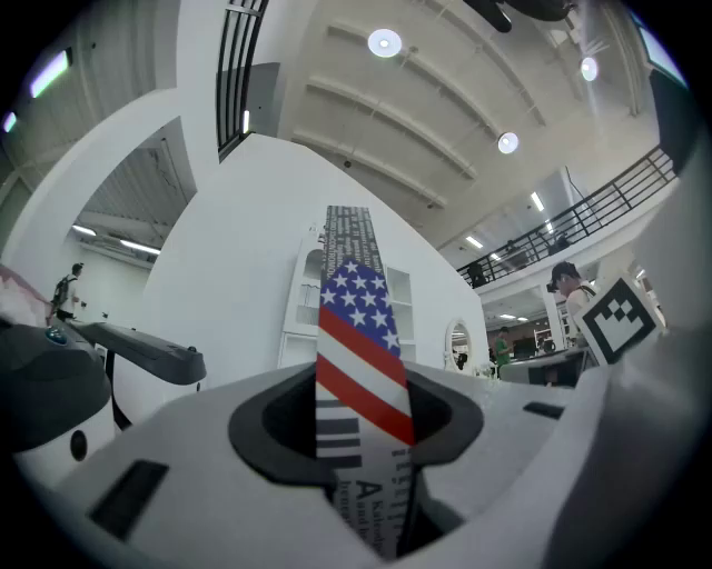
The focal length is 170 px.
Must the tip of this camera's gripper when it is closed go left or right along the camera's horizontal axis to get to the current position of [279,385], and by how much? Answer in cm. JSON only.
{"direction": "left", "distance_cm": 4.5}

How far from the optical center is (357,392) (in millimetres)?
77

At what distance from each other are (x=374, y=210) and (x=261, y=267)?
5.057 ft

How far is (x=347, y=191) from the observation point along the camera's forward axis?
1976 mm

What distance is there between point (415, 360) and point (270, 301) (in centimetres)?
118.4

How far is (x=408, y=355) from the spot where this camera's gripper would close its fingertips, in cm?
137.3

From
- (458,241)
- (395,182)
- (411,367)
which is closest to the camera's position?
(411,367)

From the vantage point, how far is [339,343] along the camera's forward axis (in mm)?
94

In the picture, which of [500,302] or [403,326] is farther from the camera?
[500,302]

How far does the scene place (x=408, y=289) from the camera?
148.3 cm

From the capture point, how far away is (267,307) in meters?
1.107

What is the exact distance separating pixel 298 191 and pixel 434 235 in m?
6.315

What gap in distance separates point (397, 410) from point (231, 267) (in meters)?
1.389

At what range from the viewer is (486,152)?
3.734 m

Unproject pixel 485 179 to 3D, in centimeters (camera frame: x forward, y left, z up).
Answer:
(449.9, -458.6, 366.5)

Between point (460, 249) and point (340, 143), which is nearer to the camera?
point (340, 143)

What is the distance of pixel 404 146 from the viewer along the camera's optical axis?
13.415 feet

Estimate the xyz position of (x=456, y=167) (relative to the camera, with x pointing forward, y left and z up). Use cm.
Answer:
(449.9, -339.9, 390.9)

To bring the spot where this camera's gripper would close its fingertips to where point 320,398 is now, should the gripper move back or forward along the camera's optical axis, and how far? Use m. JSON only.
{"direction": "back", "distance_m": 0.035}

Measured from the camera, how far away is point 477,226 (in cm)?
526.1

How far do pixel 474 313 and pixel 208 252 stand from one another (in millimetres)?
3366

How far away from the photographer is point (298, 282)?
3.345 ft

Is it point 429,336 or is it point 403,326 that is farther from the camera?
point 429,336

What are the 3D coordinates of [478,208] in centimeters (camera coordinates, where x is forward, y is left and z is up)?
(487.2, -434.9, 263.9)

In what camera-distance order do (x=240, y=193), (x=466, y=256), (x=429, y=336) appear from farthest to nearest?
(x=466, y=256) > (x=429, y=336) > (x=240, y=193)

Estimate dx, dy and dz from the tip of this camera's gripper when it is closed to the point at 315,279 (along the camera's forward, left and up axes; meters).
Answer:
(0.966, 0.272, 0.075)

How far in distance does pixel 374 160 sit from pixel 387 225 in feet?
12.737
